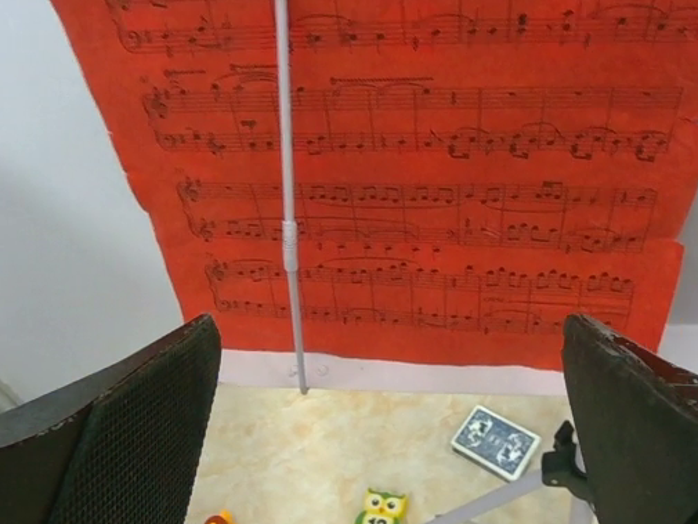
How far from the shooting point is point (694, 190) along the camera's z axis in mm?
194

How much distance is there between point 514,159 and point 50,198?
2.011 feet

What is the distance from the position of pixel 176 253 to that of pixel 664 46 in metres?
0.197

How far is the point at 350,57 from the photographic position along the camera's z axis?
0.184 metres

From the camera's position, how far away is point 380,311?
0.256 metres

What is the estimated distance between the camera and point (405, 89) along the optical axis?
0.619 feet

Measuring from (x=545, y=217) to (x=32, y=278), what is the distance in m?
0.689

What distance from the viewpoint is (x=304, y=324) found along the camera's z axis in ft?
0.884

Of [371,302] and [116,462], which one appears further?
[371,302]

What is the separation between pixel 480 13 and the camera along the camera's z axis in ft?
0.554

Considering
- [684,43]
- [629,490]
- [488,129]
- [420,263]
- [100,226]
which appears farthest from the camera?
[100,226]

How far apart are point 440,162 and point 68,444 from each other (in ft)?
0.500

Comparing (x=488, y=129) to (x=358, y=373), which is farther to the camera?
(x=358, y=373)

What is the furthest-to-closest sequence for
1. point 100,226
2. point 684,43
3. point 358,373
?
point 100,226, point 358,373, point 684,43

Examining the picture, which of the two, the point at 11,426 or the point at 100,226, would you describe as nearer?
the point at 11,426

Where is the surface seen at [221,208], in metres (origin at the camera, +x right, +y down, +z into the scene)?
(-0.049, -0.021, 0.236)

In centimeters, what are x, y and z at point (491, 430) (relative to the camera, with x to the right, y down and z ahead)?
(17.4, 20.6, 72.1)

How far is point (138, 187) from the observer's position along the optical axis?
0.772 feet

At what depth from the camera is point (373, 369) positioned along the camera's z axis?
0.891ft

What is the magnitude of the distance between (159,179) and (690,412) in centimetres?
19.8

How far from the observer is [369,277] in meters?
0.247

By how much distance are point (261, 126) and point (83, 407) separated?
0.440 feet

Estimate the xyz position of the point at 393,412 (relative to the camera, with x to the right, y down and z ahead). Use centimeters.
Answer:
(6.0, 19.9, 79.2)
